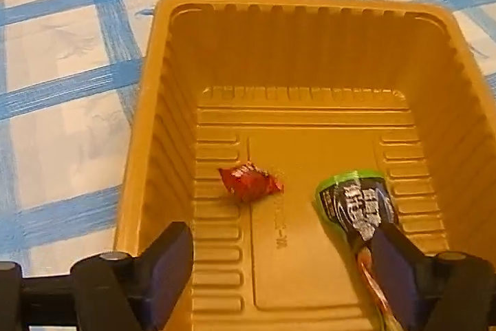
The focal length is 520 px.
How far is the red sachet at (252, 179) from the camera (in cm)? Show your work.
Physical span: about 2.7 cm
Edges: (226, 188), (269, 174)
Apparent span = sqrt((269 - 226)^2 + (188 - 174)^2) = 45 px
Distance from the camera = focal length * physical span / apparent span = 520 * 2.7 / 45 = 31.2 cm
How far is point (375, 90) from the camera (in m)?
0.391
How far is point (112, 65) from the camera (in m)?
0.390
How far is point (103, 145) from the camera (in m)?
0.335
